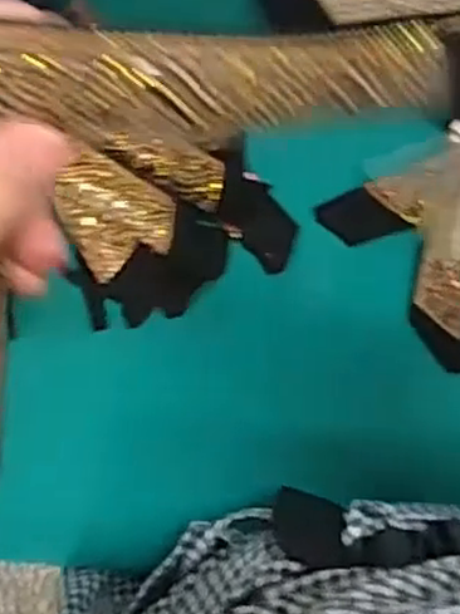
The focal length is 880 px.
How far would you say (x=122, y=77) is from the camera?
0.20 meters

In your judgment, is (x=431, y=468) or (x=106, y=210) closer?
(x=106, y=210)

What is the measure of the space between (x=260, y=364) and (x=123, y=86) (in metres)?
0.32

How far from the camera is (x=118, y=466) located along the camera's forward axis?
508 millimetres

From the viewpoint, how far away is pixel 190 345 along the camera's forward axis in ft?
1.65

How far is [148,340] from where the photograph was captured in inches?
19.64

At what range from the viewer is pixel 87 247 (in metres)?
0.45

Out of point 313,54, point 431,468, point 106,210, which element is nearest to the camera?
point 313,54

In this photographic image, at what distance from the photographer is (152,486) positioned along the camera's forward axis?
20.21 inches

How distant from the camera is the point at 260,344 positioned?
0.50 m

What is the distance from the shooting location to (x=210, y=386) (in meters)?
0.51

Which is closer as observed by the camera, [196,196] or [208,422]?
[196,196]

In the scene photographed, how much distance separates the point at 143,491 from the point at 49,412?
0.229 ft

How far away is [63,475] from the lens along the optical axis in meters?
0.50

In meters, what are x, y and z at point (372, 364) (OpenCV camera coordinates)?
(0.079, 0.030, 0.496)

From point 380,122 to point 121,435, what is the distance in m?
0.22

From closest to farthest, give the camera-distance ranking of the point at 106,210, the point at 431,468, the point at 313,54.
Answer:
the point at 313,54 < the point at 106,210 < the point at 431,468

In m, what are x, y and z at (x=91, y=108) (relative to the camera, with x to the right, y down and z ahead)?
(-0.033, -0.048, 0.206)

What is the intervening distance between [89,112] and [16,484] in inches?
12.85

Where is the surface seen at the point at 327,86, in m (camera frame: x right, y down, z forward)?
(0.025, -0.057, 0.219)

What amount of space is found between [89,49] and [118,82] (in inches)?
0.42

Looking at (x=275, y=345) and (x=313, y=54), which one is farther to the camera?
(x=275, y=345)

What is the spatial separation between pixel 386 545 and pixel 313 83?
0.21 metres
